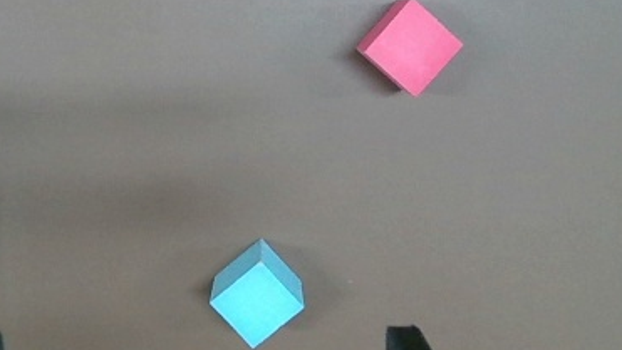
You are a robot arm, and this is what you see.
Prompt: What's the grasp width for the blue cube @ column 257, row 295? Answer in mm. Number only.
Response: 75

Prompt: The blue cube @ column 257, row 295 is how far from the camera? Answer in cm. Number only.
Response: 57.2

